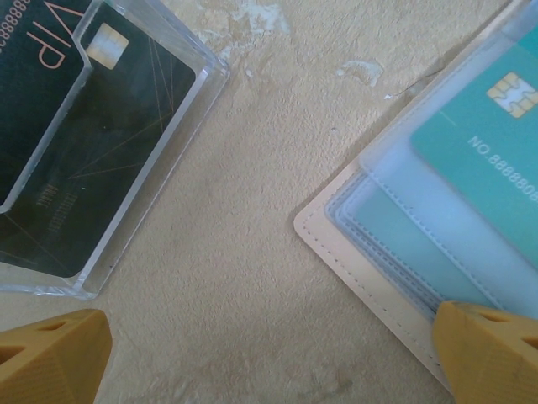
Q1. Vertical offset of the teal credit card @ 479,142 w.r.t. gripper axis, end-effector frame. (Unit: meters) Digits only. Positive means up.
A1. 0.045

Q2. How far forward, along the gripper's axis, is the teal credit card @ 479,142 from the tips of the jaws (meters)? Digits only.
A2. 0.024

Q3. How far should the hand move laterally to line up with the teal credit card @ 479,142 (meters)? Digits only. Use signs: + is left.
A3. -0.062

